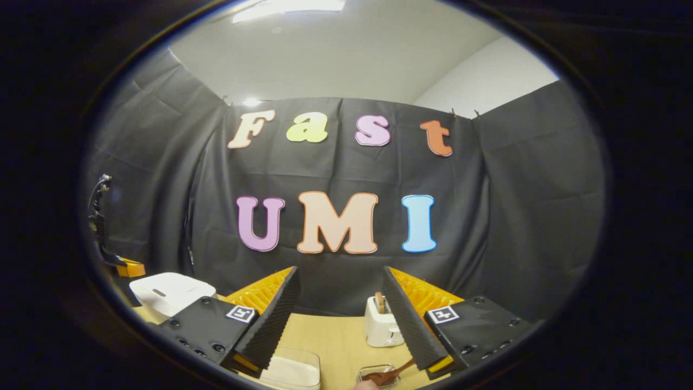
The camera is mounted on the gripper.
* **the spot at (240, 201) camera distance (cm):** 79.7
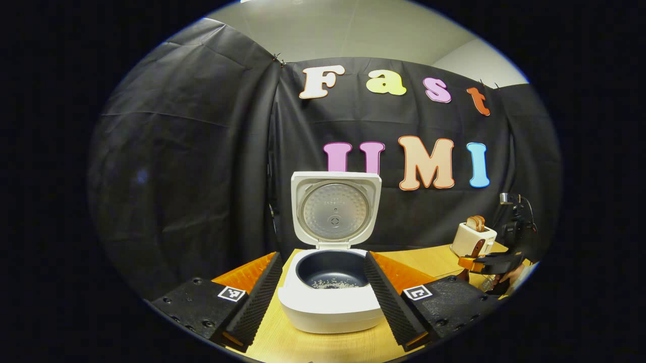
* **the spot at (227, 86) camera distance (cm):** 48.0
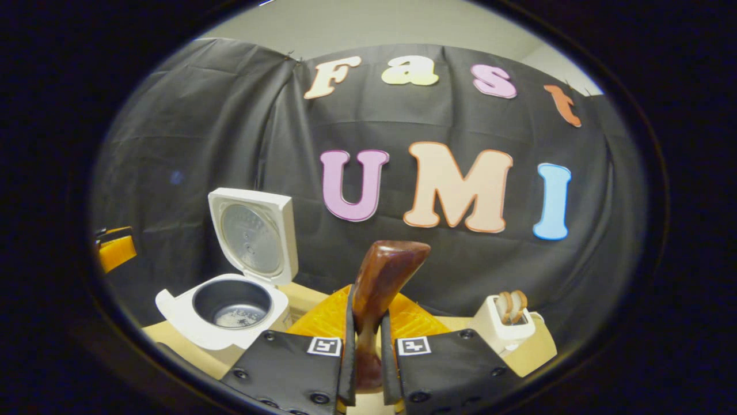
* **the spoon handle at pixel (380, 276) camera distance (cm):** 8.0
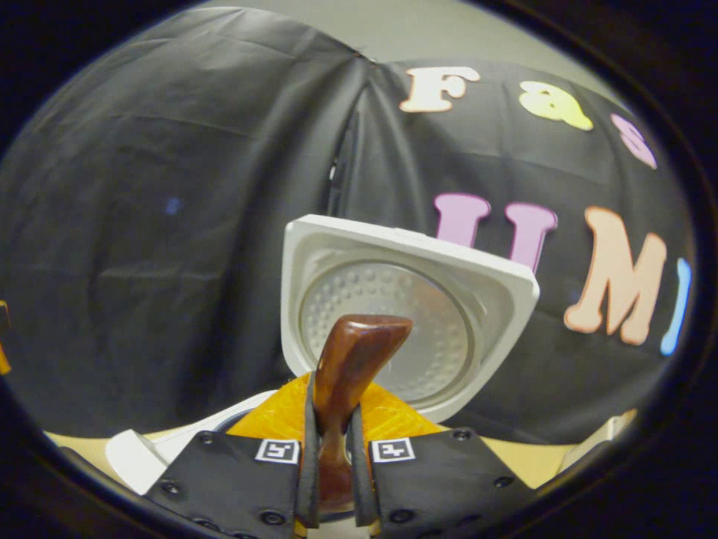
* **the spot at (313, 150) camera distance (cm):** 56.3
